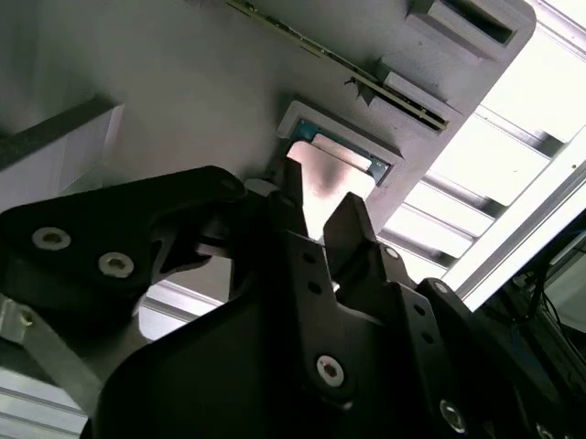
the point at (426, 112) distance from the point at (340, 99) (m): 0.038
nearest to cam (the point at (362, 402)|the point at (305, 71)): point at (362, 402)
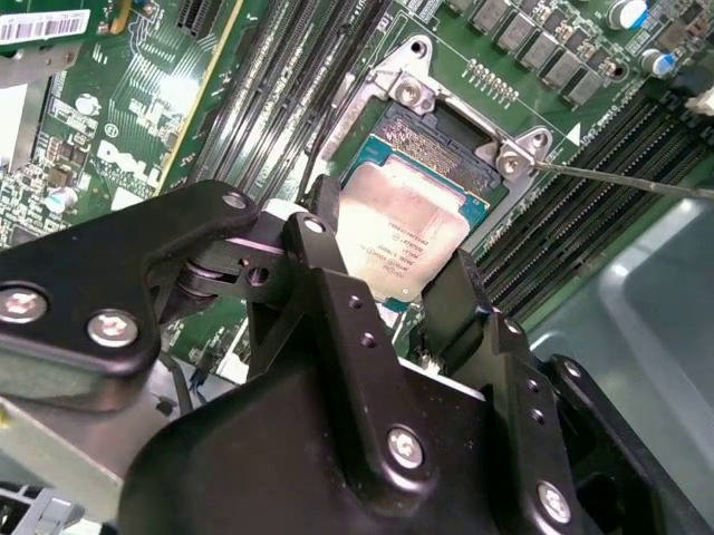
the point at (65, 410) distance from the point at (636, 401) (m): 0.165
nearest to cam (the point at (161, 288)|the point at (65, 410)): point at (65, 410)
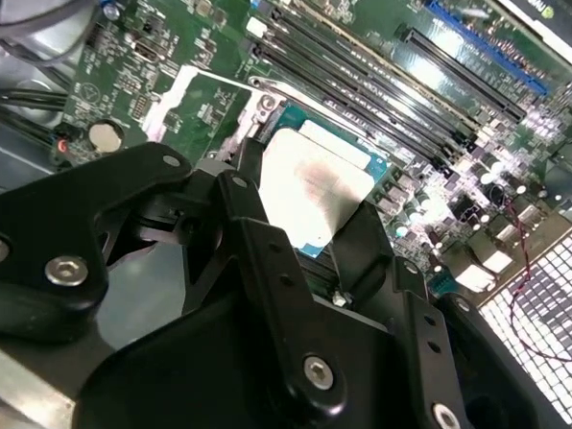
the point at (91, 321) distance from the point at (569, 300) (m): 0.252
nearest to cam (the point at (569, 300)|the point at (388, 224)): point at (569, 300)
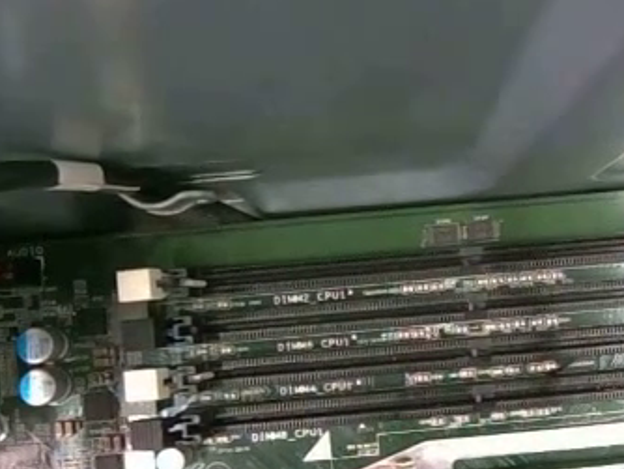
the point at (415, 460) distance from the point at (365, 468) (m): 0.012
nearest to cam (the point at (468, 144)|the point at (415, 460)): point at (468, 144)
